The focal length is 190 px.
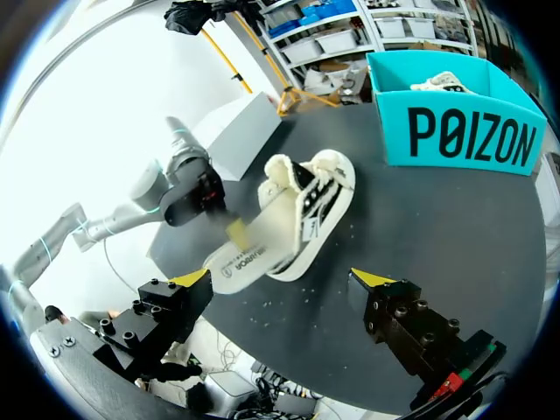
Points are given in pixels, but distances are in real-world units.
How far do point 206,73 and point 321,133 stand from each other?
5.700ft

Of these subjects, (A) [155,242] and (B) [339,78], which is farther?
(B) [339,78]

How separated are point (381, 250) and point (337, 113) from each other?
1.413 ft

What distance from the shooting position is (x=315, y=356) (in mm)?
200

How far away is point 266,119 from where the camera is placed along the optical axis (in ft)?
1.86

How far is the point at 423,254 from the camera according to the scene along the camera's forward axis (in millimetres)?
204

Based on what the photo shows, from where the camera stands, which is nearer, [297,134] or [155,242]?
[297,134]

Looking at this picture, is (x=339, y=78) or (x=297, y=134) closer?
(x=297, y=134)

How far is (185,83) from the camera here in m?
1.29

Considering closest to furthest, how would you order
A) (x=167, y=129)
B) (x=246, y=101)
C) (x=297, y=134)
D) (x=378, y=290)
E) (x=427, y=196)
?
(x=378, y=290), (x=427, y=196), (x=167, y=129), (x=297, y=134), (x=246, y=101)

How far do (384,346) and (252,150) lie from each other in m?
0.58

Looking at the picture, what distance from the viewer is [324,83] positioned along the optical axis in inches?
78.20

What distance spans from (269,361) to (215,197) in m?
0.28

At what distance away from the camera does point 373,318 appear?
6.8 cm

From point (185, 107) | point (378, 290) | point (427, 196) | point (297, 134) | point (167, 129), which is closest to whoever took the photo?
point (378, 290)

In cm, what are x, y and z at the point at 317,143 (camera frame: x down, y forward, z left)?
(-16.9, 45.7, -9.2)

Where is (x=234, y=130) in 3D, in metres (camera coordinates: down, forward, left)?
(-0.221, 0.488, 0.135)

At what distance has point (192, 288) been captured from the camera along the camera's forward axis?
0.259 ft

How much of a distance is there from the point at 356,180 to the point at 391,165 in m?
0.08

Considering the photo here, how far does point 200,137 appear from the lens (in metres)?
0.76

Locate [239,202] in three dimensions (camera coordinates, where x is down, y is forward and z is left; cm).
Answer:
(-1.4, 47.7, 11.1)

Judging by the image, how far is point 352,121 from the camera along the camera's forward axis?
0.44 meters

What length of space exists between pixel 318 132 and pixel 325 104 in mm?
1763
